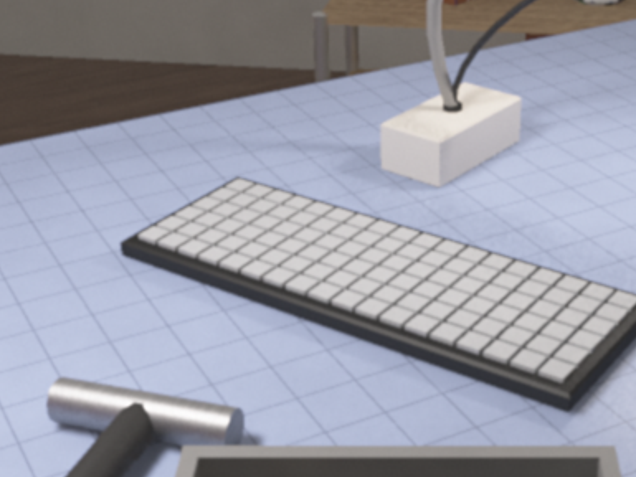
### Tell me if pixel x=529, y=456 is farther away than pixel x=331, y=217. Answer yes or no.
No

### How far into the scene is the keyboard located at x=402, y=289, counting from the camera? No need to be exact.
80 cm

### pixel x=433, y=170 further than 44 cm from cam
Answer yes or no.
Yes

